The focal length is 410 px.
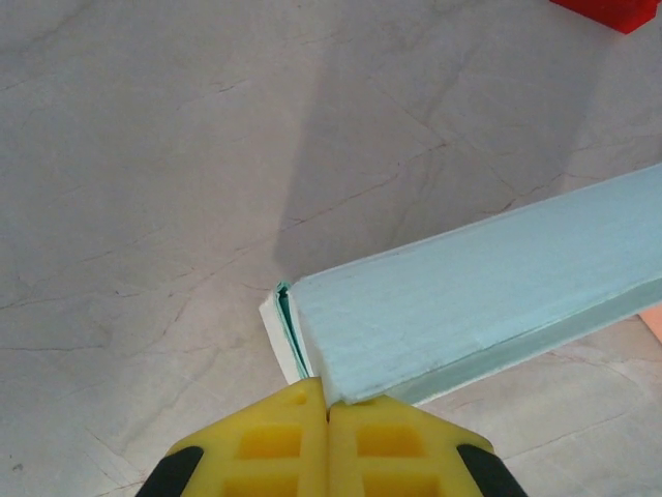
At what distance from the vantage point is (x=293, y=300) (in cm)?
10.1

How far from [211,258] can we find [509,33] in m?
0.23

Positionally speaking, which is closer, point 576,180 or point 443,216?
point 443,216

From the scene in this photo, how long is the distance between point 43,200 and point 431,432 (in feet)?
0.67

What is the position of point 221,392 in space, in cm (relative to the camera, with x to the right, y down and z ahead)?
(-5.2, 7.2, 20.3)

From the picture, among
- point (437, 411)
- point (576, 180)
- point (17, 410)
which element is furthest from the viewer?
point (576, 180)

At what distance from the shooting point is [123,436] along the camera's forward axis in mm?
192

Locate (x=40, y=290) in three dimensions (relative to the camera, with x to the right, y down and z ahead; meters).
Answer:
(-0.134, 0.019, 0.189)

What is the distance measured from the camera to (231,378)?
0.670 ft

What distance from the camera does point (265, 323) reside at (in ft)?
0.68

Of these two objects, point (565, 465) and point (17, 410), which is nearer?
point (17, 410)

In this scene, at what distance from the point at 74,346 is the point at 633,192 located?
23.4 centimetres

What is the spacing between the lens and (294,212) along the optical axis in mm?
217

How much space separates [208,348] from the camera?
0.666 feet

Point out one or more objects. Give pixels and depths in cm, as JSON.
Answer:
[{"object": "box", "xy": [486, 291], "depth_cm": 9.5}]

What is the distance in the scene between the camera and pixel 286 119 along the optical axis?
219mm

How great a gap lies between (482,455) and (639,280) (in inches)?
2.66

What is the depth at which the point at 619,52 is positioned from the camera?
27.1 cm
